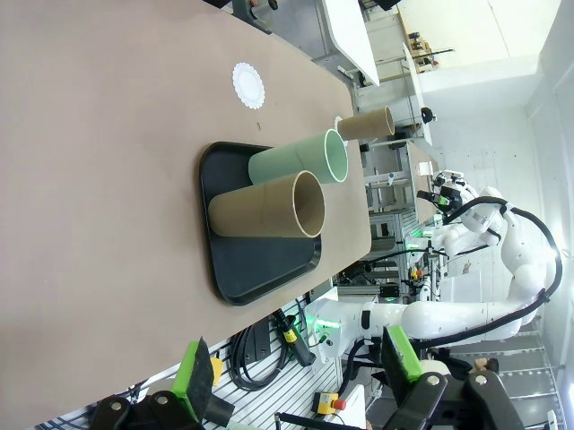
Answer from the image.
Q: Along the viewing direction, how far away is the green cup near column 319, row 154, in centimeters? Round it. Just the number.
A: 48
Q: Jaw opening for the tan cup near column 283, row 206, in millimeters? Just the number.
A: 70
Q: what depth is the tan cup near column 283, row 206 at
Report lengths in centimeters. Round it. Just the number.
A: 39
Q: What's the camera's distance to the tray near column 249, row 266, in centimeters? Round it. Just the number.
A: 55
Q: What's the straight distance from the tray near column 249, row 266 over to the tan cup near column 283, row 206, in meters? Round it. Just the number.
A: 0.20
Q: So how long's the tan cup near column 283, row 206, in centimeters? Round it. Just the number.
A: 17
